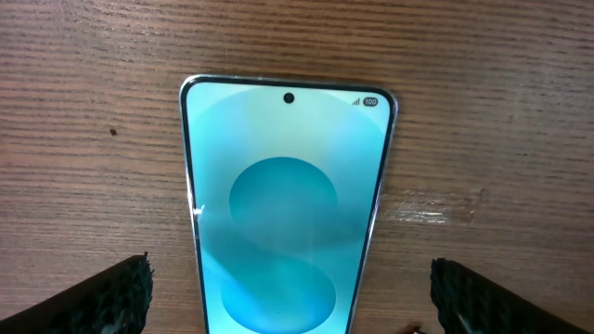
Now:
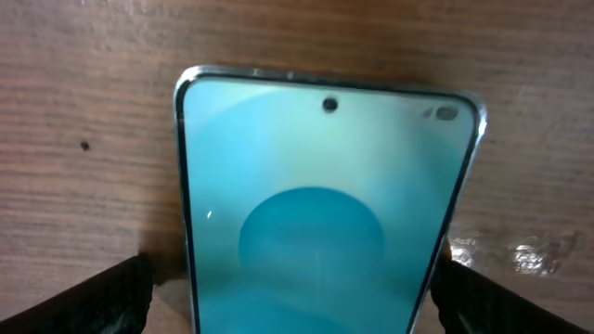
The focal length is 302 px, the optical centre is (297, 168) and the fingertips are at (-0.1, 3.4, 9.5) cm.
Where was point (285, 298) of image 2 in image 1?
[266, 243]
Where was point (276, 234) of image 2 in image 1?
[256, 193]
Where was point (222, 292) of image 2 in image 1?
[218, 242]
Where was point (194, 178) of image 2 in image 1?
[195, 155]
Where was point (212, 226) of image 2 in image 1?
[209, 191]
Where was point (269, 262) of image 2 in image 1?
[252, 214]
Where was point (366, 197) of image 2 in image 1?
[319, 163]
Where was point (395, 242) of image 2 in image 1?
[344, 197]
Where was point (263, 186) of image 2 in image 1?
[245, 158]
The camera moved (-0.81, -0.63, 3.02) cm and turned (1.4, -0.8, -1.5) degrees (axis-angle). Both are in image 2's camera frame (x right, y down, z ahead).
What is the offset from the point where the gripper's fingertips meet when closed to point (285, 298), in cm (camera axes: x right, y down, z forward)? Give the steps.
Match in image 1: (266, 243)
Lens distortion: small
With the camera's turn undone = (266, 243) rotated by (-1.4, 0.8, 1.5) degrees = (268, 250)
Parallax in y = 250 - 298 = -48 px
Pixels from centre = 250 - 168 = 82 px
Depth = (focal length * move down - pixels from centre * move ahead) / parallax = (302 * (-0.63) - 82 * 3.02) / (-48) = (-190.26 - 247.64) / (-48) = -437.9 / (-48) = 9.1 cm
Right of the camera = (x - centre x) * depth / focal length = (285 - 297) * 9.1 / 302 = -0.4 cm
Down from the camera = (y - centre y) * depth / focal length = (298 - 168) * 9.1 / 302 = 3.9 cm
Offset = (right, down, depth) - fingertips = (-0.4, 3.9, 9.1) - (-0.1, 3.4, 9.5) = (-0.3, 0.5, -0.4) cm
Would closing now pinch that exact spot? yes
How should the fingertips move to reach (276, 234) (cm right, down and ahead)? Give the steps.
Match in image 1: (256, 193)
Lens distortion: small
With the camera's turn undone = (256, 193) rotated by (-1.4, 0.8, 1.5) degrees = (259, 199)
Parallax in y = 199 - 234 = -35 px
Pixels from centre = 199 - 168 = 31 px
Depth = (focal length * move down - pixels from centre * move ahead) / parallax = (302 * (-0.63) - 31 * 3.02) / (-35) = (-190.26 - 93.62) / (-35) = -283.88 / (-35) = 8.1 cm
Right of the camera = (x - centre x) * depth / focal length = (276 - 297) * 8.1 / 302 = -0.6 cm
Down from the camera = (y - centre y) * depth / focal length = (234 - 168) * 8.1 / 302 = 1.8 cm
Offset = (right, down, depth) - fingertips = (-0.6, 1.8, 8.1) - (-0.1, 3.4, 9.5) = (-0.5, -1.6, -1.4) cm
Would closing now pinch that exact spot? no
